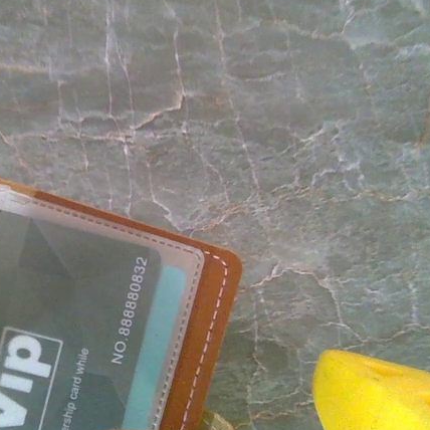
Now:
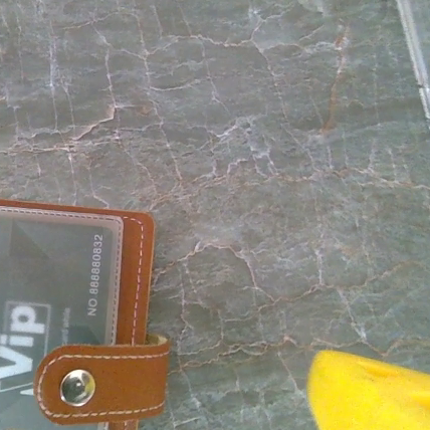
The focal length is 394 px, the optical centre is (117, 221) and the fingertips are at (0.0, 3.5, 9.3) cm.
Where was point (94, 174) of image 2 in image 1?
[155, 173]
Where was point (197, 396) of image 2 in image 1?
out of view
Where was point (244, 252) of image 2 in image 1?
[329, 280]
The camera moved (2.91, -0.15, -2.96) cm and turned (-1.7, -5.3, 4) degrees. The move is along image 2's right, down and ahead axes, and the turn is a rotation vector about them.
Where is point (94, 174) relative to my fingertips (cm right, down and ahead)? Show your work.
Match in image 1: (155, 173)
Lens distortion: small
Without the rotation = (155, 173) rotated by (1.7, 5.3, -4) degrees = (188, 157)
Parallax in x = 188 - 94 = 94 px
Pixels from centre = 188 - 117 = 71 px
Depth = (focal length · move right - pixels from centre · move ahead) / parallax = (394 · 2.91 - 71 · (-2.96)) / 94 = (1146.54 - (-210.16)) / 94 = 1356.7 / 94 = 14.4 cm
Right of the camera = (x - centre x) · depth / focal length = (94 - 117) · 14.4 / 394 = -0.8 cm
Down from the camera = (y - centre y) · depth / focal length = (174 - 221) · 14.4 / 394 = -1.7 cm
Offset = (right, down, depth) - fingertips = (-0.8, -1.7, 14.4) - (0.0, 3.5, 9.3) = (-0.8, -5.2, 5.1) cm
If I closed now, would that point be between the fingertips? no
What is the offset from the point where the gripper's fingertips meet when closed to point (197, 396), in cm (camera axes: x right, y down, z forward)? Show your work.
Match in image 1: out of view, so can't triangulate
Estimated depth ≈ 13.6 cm
Right of the camera = (x - centre x) · depth / focal length = (197 - 117) · 13.6 / 394 = 2.8 cm
Down from the camera = (y - centre y) · depth / focal length = (396 - 221) · 13.6 / 394 = 6.0 cm
Offset = (right, down, depth) - fingertips = (2.8, 6.0, 13.6) - (0.0, 3.5, 9.3) = (2.8, 2.5, 4.3) cm
If I closed now, would that point be between the fingertips? no
